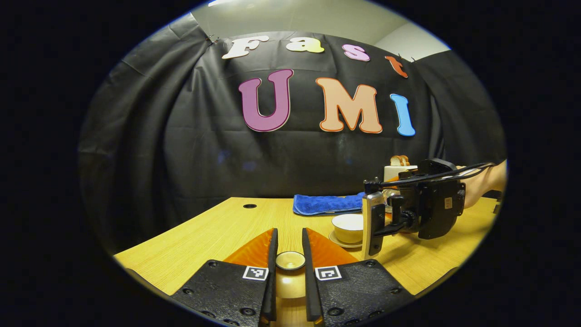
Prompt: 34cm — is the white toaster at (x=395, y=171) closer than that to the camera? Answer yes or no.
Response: No

